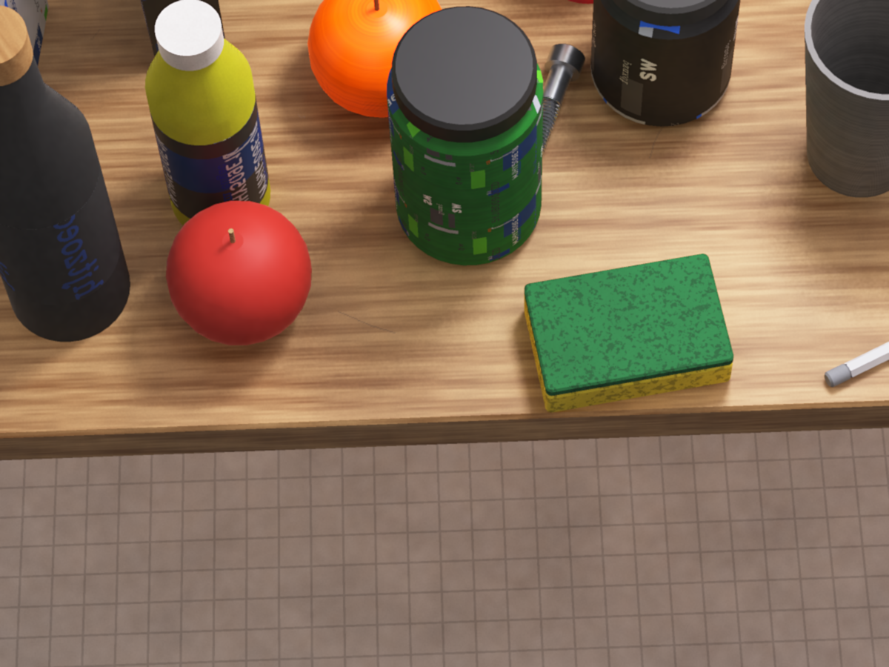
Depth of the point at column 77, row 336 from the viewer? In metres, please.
about 1.37 m
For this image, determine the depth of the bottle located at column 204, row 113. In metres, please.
about 1.29 m
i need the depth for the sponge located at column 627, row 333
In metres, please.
about 1.34 m
